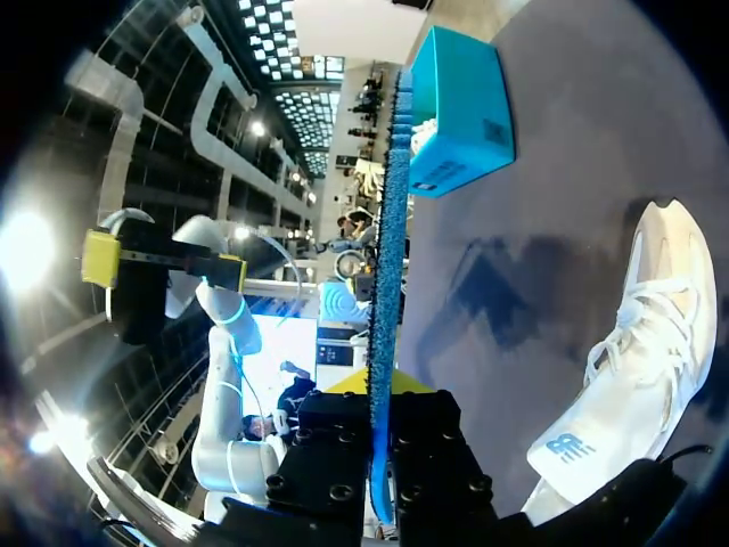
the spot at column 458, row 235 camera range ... 51.7 cm.
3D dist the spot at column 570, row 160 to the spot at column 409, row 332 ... 74.2 cm.
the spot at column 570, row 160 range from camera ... 19.7 cm.
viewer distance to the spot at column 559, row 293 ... 23.2 cm.
